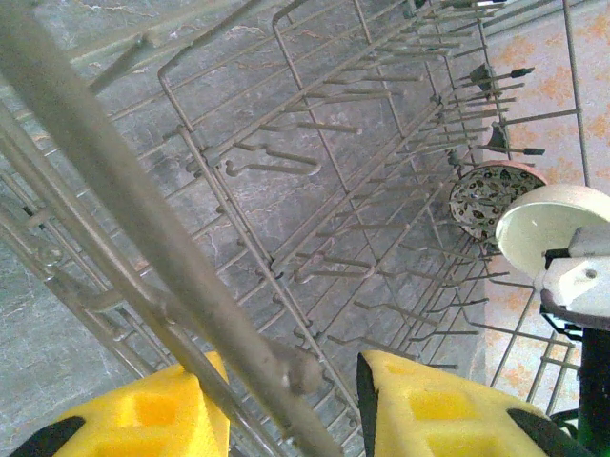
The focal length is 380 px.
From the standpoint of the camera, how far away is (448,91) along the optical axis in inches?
21.31

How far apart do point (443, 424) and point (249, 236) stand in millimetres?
276

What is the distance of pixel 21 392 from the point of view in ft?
0.74

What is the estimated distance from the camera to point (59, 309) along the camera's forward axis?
0.778 feet

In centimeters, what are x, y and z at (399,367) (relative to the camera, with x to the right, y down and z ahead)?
(2.1, 2.9, 7.9)

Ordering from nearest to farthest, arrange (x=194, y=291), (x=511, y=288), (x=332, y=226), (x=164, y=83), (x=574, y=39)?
(x=194, y=291) < (x=164, y=83) < (x=332, y=226) < (x=574, y=39) < (x=511, y=288)

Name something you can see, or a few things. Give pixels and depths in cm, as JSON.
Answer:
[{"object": "white bowl", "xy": [553, 228], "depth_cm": 35.9}, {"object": "green-patterned bowl", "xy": [484, 198], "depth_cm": 46.5}, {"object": "dish rack", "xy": [250, 239], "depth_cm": 32.8}]

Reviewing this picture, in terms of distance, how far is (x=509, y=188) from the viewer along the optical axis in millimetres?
446

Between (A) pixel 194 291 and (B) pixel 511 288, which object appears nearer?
(A) pixel 194 291

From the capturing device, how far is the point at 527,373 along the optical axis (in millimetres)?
654

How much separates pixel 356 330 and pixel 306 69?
0.28 metres

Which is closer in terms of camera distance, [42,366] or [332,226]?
[42,366]

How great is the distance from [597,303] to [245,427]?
0.26 metres

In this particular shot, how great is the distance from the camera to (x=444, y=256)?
54.4cm

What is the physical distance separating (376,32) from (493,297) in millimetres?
513

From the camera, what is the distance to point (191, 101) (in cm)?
29.0

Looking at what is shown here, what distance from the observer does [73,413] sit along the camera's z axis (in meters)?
0.06

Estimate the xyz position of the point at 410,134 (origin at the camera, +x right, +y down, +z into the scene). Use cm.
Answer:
(13.9, -12.0, 47.3)
